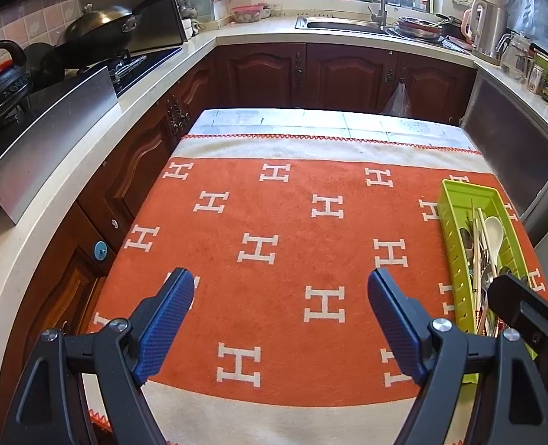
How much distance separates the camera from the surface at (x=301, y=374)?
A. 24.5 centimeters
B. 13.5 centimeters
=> A.
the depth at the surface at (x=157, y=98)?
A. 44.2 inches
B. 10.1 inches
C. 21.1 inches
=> C.
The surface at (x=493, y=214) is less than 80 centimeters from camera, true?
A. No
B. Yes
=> B.
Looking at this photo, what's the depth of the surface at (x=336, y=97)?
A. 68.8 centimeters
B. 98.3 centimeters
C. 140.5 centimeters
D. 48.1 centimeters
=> B.
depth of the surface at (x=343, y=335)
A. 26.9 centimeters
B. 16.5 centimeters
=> A.
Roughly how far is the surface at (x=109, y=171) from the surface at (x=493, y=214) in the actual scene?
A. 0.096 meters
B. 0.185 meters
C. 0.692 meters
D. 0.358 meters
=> C.
